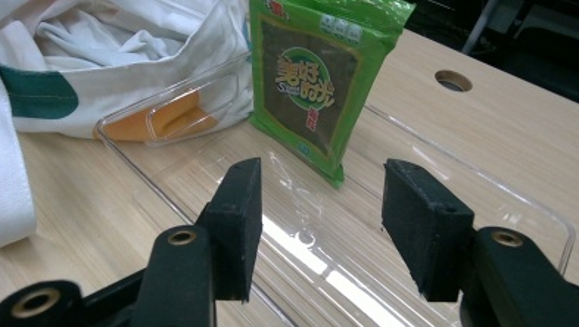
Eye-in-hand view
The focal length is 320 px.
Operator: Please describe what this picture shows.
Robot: A green packet with a dark front panel stands on a clear plastic tray or lid on a light wooden table, with a white fabric item to the left and black gripper jaws in the foreground.
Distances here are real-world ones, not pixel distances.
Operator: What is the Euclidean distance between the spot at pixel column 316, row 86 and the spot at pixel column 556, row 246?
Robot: 24.3 centimeters or so.
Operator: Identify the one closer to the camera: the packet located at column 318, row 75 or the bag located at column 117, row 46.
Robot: The packet sits closer.
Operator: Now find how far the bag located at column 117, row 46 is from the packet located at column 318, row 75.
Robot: Roughly 26.5 centimeters in a straight line.
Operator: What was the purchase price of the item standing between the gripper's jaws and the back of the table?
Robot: The price cannot be determined from the photo.
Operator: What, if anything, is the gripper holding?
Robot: Nothing; its jaws are open.
